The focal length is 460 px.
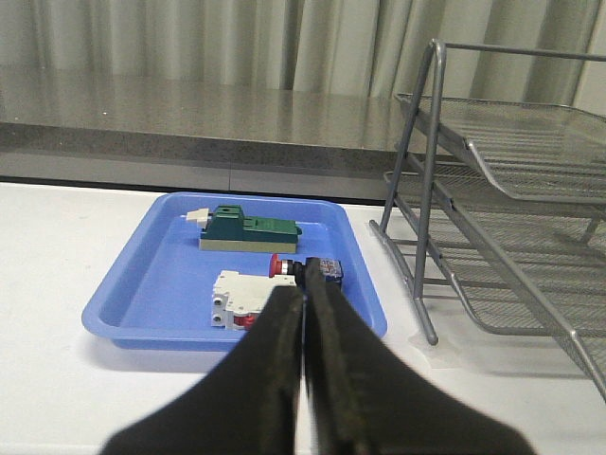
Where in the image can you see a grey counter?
(189,109)

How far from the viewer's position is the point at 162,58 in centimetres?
125.3

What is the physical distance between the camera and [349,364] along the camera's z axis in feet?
0.252

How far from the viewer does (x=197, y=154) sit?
72.4cm

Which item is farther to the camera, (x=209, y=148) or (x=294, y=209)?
(x=209, y=148)

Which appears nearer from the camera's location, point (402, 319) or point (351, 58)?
point (402, 319)

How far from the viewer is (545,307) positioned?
0.287 m

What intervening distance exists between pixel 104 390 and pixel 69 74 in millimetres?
1042

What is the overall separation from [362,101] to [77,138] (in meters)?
0.721

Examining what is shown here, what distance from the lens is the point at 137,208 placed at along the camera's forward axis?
67.6cm

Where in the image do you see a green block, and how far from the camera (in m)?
(249,230), 0.565 m

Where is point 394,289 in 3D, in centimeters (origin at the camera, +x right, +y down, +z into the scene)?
(10.3, 9.4, 52.9)

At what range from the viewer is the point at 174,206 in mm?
649

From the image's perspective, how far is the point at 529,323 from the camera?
18.60 inches

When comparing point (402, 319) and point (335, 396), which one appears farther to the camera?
point (402, 319)

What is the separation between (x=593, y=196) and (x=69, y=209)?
62.2 cm

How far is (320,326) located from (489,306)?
0.452m

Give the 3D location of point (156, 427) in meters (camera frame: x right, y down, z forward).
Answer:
(-0.019, 0.028, 0.060)

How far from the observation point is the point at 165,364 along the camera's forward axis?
385mm

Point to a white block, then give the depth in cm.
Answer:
(238, 299), 41.4 cm

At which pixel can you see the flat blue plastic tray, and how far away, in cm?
[142, 289], 47.7 cm
